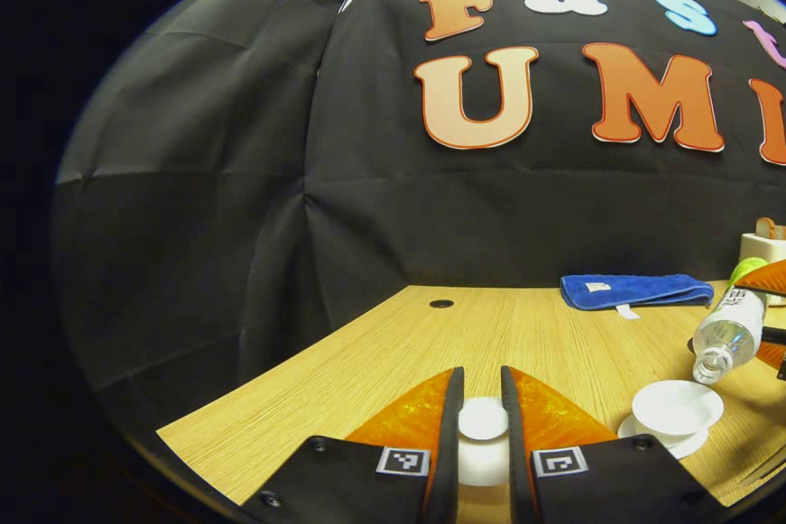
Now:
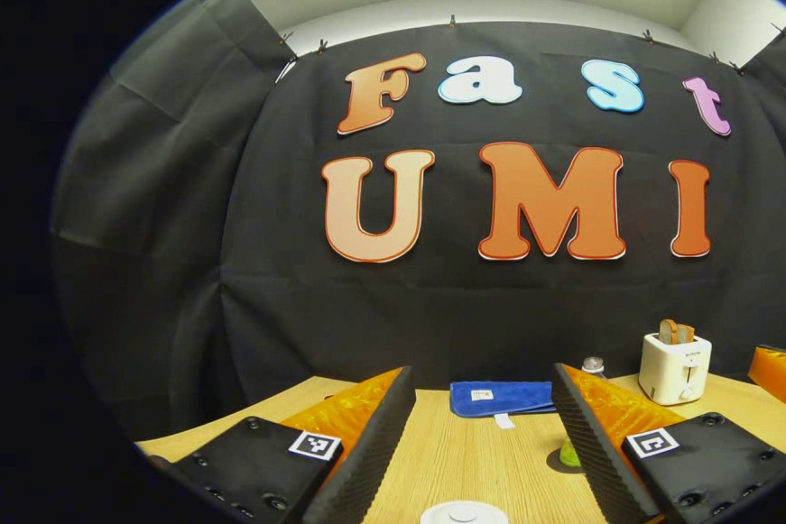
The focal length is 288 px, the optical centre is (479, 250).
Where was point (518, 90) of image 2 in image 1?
[603, 6]
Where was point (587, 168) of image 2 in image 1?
[682, 71]
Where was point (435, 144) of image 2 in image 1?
[533, 43]
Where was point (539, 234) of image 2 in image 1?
[648, 121]
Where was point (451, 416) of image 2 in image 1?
[571, 310]
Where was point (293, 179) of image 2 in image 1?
[379, 86]
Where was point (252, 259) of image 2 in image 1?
[340, 163]
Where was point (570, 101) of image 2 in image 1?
[653, 19]
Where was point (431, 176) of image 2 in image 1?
[536, 68]
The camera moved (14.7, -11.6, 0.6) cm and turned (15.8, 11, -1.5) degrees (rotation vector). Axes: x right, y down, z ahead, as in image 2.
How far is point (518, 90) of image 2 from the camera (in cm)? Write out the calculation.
Same point in image 1: (603, 6)
Lens distortion: too large to triangulate
Estimated depth: about 68.9 cm
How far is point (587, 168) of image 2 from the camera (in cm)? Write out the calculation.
Same point in image 1: (682, 71)
Lens distortion: too large to triangulate
Estimated depth: about 65.6 cm
